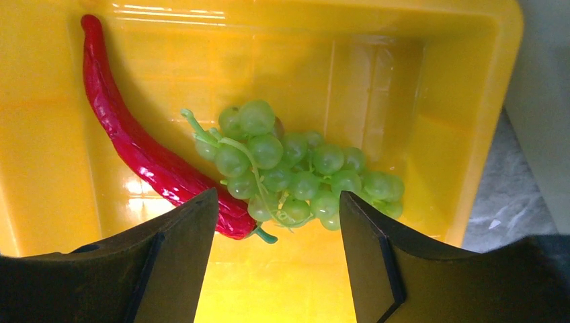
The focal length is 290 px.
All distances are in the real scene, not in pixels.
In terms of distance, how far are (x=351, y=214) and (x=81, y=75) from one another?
178mm

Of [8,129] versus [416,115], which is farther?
[416,115]

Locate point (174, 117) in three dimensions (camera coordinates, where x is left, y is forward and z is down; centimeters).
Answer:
(7.6, 19.1, -2.8)

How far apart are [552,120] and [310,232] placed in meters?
0.163

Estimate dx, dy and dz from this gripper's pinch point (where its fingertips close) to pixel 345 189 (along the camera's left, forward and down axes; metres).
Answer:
(-0.039, 0.023, -0.001)

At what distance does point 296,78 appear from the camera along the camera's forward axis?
0.187 meters

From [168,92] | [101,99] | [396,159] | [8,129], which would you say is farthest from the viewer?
[396,159]

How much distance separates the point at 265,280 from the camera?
0.777 feet

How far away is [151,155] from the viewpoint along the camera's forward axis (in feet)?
0.567

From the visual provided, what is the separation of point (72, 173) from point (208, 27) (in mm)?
124

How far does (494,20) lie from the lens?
0.413ft

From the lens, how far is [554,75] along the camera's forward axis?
0.137 m

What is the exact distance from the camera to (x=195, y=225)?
114 millimetres

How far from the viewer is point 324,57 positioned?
18.4 centimetres

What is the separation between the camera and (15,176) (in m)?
0.142

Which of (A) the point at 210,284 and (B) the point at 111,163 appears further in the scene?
(A) the point at 210,284

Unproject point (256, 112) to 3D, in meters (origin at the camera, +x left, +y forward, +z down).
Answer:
(0.017, 0.144, -0.023)

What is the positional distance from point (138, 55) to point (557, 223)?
0.333 m

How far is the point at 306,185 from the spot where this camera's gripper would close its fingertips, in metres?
0.028

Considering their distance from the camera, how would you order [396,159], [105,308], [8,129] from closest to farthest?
[105,308] → [8,129] → [396,159]

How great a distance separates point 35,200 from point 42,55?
0.077 metres

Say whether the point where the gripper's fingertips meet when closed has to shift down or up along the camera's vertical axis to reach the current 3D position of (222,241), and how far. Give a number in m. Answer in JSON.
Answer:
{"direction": "down", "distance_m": 0.044}

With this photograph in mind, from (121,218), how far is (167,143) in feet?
0.226

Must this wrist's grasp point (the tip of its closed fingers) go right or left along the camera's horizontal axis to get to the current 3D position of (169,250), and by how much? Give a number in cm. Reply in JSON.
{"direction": "left", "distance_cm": 3.2}

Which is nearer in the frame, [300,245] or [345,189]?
[345,189]

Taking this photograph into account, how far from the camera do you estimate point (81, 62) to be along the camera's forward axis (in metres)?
0.173

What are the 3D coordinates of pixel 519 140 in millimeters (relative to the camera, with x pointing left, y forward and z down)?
(-161, 203, -14)
